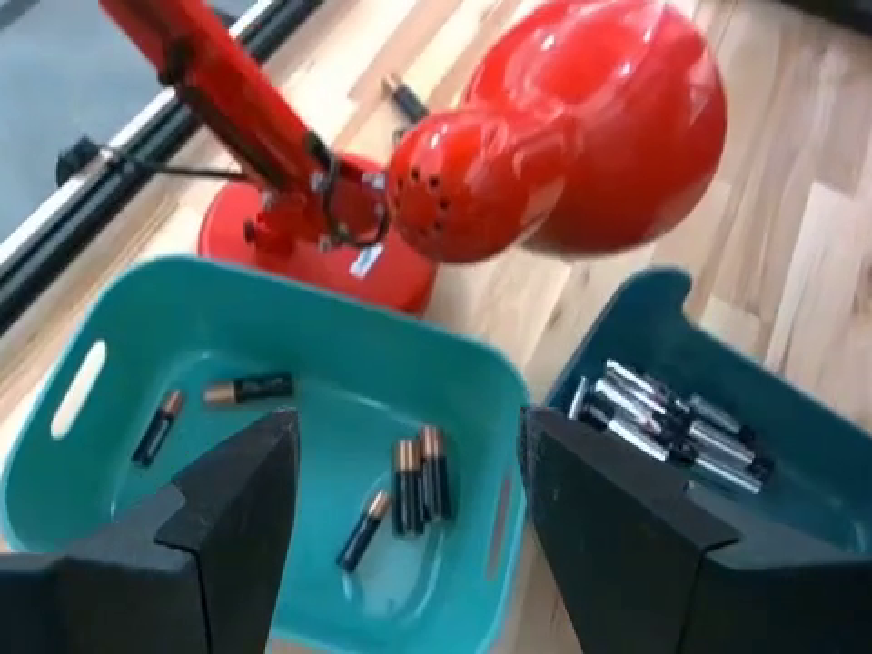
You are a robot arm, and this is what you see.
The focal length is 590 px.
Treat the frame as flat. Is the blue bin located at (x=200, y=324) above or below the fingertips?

above

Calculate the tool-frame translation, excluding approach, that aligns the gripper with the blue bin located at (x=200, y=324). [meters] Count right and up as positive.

(-0.101, -0.051)

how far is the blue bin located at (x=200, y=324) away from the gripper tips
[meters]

0.240

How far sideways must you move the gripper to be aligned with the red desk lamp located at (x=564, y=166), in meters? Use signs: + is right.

0.065

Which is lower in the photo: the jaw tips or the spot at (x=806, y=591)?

the spot at (x=806, y=591)

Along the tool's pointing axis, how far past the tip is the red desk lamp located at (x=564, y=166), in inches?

5.3

